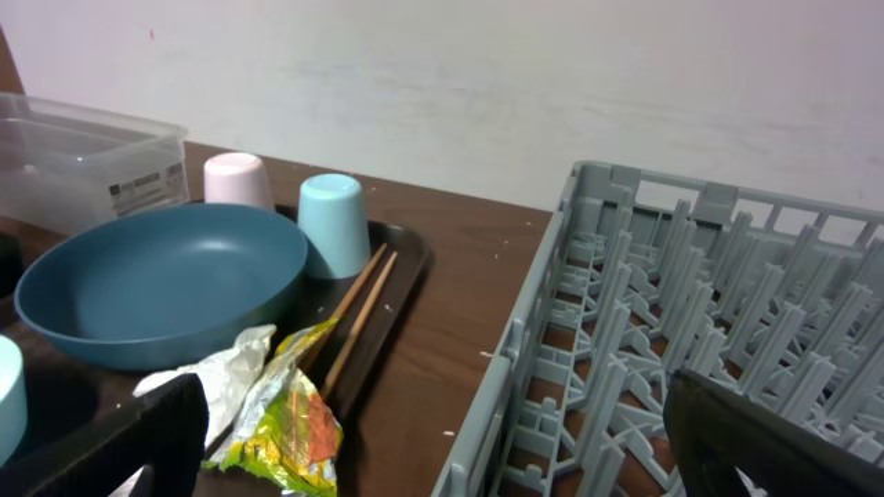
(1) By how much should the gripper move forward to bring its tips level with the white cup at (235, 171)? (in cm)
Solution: Still 35.7 cm.
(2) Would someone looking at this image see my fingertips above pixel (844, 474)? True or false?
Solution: True.
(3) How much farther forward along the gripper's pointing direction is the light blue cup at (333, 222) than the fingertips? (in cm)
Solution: Approx. 30.7 cm.
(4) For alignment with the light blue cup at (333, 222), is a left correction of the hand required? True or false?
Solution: true
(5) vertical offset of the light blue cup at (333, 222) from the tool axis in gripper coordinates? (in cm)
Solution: The gripper should go 7.8 cm down.
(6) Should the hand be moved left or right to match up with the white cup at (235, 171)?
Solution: My answer: left.
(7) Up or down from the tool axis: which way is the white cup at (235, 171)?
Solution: The gripper should go down.
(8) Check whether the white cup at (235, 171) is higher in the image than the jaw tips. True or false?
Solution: True.
